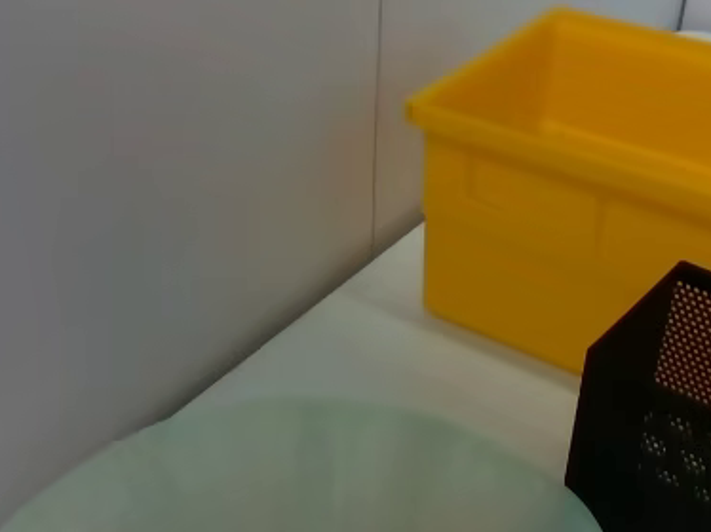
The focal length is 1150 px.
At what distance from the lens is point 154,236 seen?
1.579 feet

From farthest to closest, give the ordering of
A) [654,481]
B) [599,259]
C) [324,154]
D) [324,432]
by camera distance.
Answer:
[324,154], [599,259], [324,432], [654,481]

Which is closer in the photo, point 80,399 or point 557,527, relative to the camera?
point 557,527

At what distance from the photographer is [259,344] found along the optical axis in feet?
1.883

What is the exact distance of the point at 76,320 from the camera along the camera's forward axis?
0.458 m

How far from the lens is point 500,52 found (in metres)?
0.559

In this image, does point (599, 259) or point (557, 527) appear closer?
point (557, 527)

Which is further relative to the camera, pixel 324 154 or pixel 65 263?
pixel 324 154

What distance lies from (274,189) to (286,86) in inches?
1.93

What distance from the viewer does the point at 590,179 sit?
18.83 inches

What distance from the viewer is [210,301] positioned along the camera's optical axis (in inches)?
20.82

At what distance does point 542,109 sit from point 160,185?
0.234 metres

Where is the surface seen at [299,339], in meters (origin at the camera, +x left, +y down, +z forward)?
(0.027, 0.036, 0.565)

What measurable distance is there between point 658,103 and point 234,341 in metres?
0.240

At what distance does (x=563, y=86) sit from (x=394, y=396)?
0.194 meters

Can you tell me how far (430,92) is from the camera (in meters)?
0.519

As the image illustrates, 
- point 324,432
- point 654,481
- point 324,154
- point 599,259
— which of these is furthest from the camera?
point 324,154

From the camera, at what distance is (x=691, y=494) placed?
37.8cm

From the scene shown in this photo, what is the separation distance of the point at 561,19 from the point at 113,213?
266 mm

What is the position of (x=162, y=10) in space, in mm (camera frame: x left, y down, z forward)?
(73, -97, 440)

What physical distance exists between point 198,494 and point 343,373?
0.447 ft

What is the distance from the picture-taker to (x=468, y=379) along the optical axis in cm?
54.3

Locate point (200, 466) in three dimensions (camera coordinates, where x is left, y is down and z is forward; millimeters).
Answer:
(57, 74, 424)
